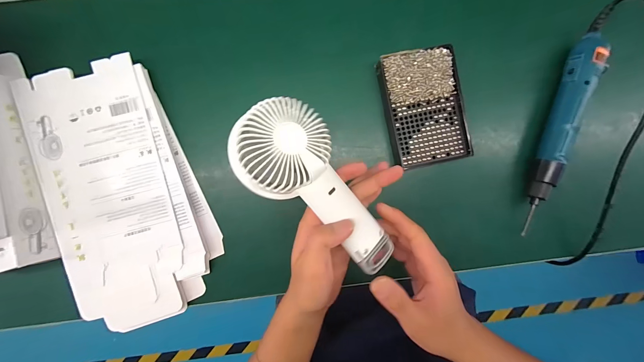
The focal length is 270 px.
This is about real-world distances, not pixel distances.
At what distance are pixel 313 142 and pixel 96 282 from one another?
30.8 cm

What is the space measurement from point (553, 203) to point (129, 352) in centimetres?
147.7

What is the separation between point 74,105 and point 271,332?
339 mm

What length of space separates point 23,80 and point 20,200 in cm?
13.8

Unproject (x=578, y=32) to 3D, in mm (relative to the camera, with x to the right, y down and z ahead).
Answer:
(326, -189, 345)

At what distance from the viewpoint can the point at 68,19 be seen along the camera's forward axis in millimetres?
325

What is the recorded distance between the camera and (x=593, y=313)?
133.6 cm

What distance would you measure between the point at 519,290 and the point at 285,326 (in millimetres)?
1878

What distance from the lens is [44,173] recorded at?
0.312 metres

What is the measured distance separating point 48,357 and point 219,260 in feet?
4.154

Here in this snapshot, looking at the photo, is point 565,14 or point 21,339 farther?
point 21,339

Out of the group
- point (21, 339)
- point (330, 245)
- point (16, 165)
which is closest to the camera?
point (330, 245)

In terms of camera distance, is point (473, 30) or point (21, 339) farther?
point (21, 339)

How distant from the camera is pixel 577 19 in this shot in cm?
34.6

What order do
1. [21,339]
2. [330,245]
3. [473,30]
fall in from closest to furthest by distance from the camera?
[330,245], [473,30], [21,339]

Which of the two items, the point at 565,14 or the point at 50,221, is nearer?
the point at 50,221

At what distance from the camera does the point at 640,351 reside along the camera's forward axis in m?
1.295

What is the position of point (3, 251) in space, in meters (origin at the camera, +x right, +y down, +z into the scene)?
(-0.323, 0.071, 0.275)

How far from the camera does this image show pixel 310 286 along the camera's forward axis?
233 millimetres

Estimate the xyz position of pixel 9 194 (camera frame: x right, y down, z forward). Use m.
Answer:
(-0.327, 0.014, 0.284)

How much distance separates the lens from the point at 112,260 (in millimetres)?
317

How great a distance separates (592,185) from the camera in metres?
0.327

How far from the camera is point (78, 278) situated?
0.316m
